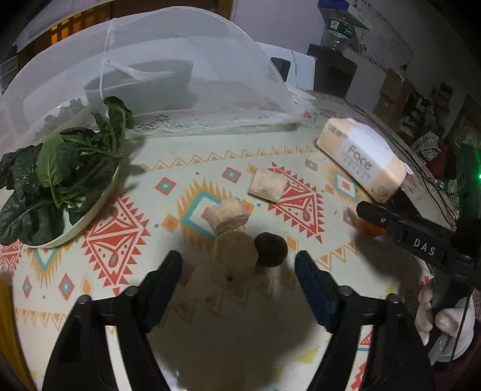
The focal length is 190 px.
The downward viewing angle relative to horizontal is 50°.
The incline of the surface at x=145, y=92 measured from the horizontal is 86°.
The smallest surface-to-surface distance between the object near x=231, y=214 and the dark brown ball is 0.6in.
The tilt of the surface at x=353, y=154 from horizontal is 88°.
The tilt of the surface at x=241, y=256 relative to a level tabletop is 6°.
